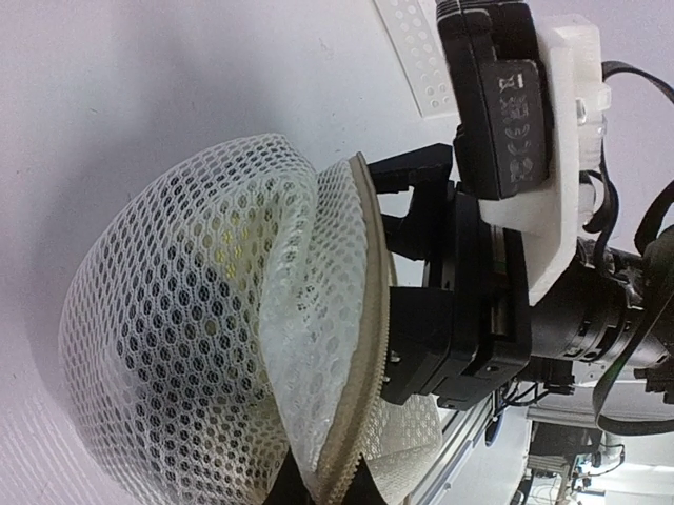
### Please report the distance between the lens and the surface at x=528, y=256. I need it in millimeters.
114 mm from the camera.

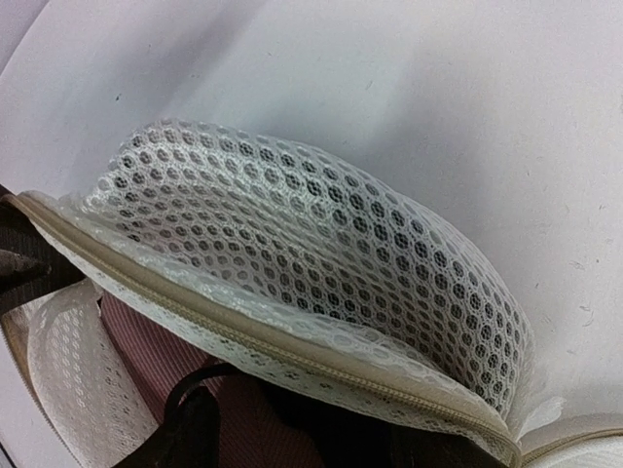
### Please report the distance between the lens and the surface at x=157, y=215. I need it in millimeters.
91 mm from the camera.

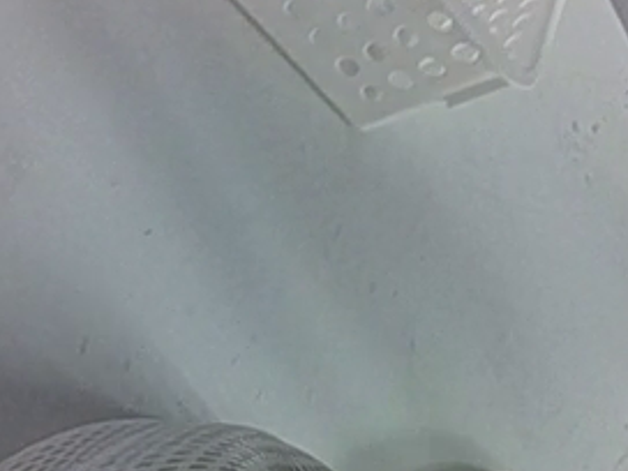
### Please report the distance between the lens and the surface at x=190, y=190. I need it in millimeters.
259 mm from the camera.

